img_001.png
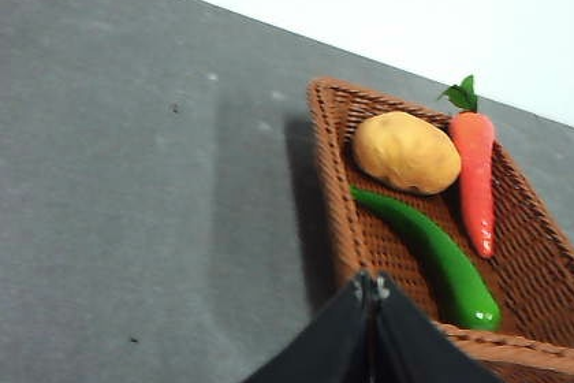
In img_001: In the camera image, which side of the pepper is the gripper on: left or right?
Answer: Left
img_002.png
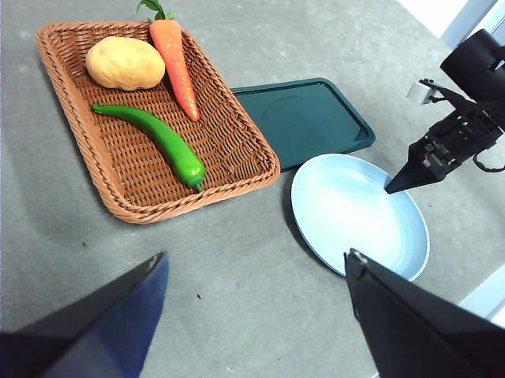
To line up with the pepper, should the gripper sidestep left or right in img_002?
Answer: Left
